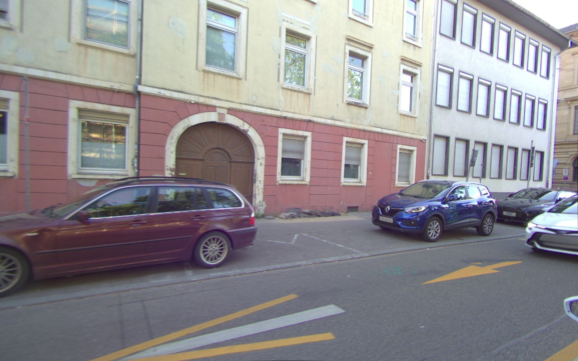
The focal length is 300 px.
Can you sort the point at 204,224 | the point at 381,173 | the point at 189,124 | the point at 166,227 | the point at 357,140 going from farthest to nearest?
the point at 381,173
the point at 357,140
the point at 189,124
the point at 204,224
the point at 166,227

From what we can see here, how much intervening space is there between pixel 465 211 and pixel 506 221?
5.12 meters

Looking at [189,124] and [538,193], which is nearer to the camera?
[189,124]

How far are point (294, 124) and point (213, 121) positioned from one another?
2.93 meters

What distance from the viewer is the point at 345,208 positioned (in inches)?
490

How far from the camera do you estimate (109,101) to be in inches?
308

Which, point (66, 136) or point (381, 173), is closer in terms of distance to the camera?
point (66, 136)

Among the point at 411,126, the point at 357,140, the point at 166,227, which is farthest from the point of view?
the point at 411,126

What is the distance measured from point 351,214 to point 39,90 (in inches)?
388

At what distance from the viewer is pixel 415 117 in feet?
47.7

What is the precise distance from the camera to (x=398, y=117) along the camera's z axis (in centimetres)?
1394

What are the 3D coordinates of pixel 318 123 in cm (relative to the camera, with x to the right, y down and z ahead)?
(106, -219, 1132)

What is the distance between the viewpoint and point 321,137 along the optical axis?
11.5m

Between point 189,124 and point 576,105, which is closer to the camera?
point 189,124

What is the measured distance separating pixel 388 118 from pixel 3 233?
13.2 m

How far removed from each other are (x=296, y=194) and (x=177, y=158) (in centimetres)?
432

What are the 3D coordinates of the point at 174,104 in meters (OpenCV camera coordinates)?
(-3.36, -2.18, 8.54)

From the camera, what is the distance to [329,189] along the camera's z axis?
11.8 meters

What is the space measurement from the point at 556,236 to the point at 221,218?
23.4 feet

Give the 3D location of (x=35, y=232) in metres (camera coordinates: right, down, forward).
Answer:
(-3.25, 0.61, 3.77)

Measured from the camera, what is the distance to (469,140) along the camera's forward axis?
1687cm

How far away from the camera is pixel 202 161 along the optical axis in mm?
9283

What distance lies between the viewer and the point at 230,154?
9740 millimetres
